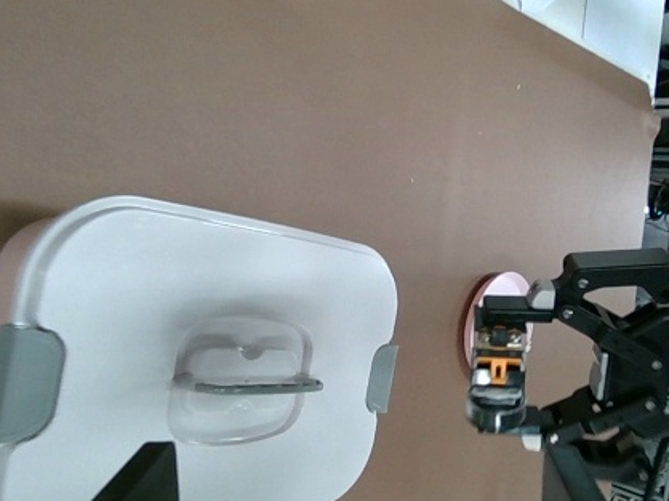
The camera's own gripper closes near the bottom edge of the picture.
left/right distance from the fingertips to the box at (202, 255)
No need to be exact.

Left: 13 cm

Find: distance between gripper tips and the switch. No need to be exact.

20 cm

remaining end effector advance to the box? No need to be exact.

27 cm

